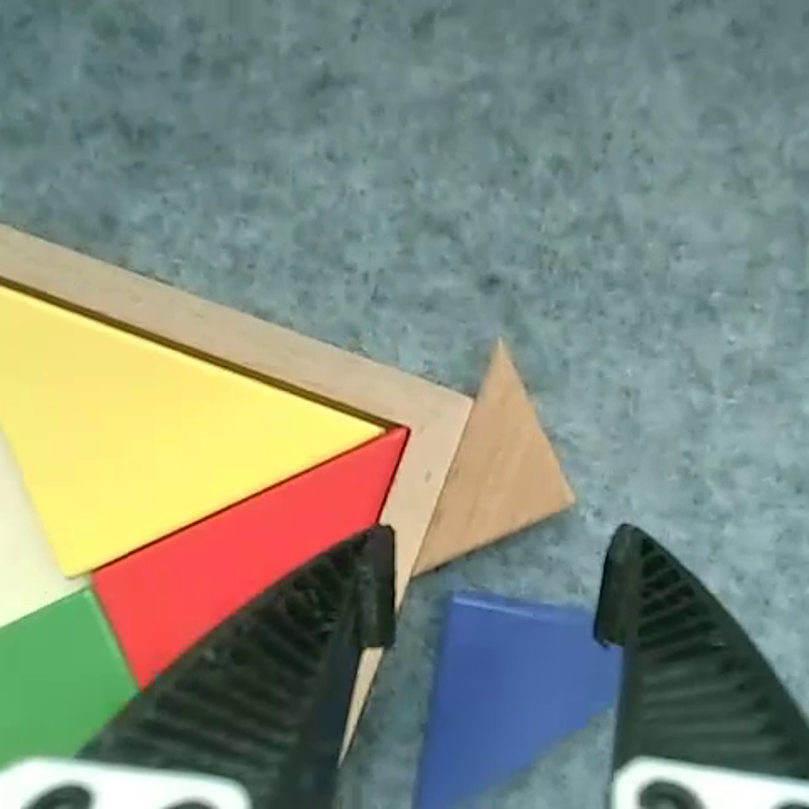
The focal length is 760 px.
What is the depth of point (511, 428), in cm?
14.4
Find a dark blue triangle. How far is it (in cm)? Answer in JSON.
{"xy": [509, 691], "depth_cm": 14.3}
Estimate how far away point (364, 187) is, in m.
0.156
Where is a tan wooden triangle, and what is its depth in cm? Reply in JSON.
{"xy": [492, 464], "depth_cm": 14.4}
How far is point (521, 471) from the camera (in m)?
0.144
